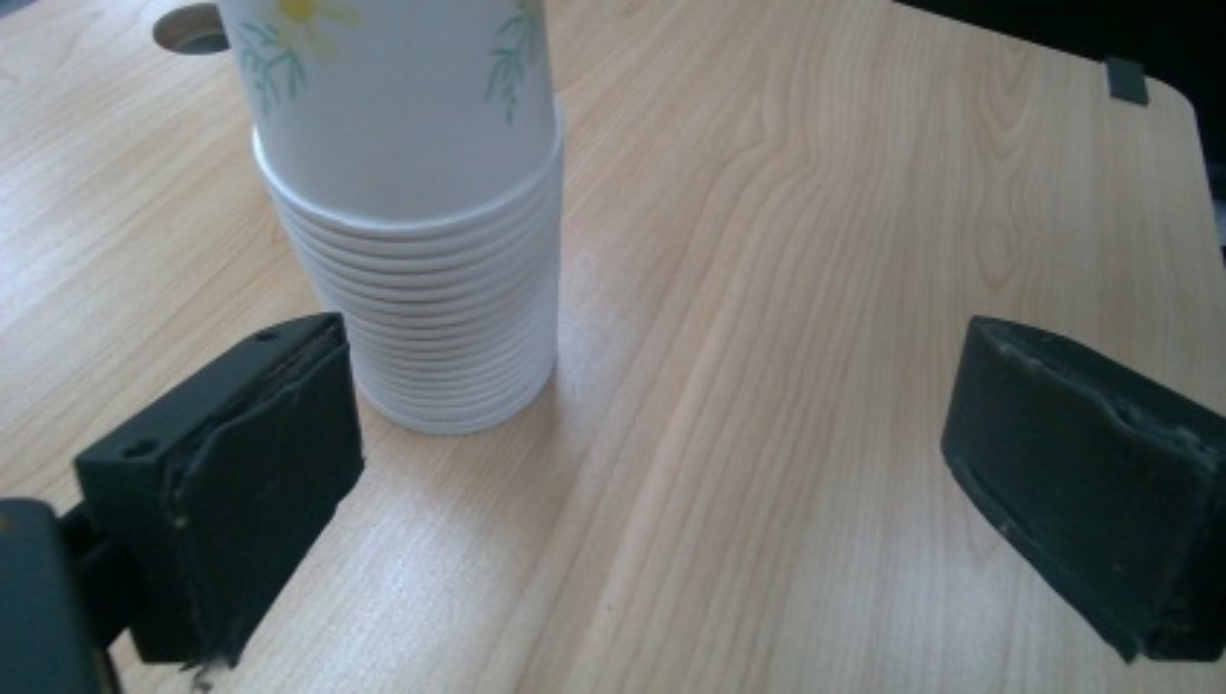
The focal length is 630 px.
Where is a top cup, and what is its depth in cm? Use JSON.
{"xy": [397, 88], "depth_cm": 11.1}
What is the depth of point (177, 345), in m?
0.22
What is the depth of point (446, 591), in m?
0.18
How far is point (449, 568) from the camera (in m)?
0.19
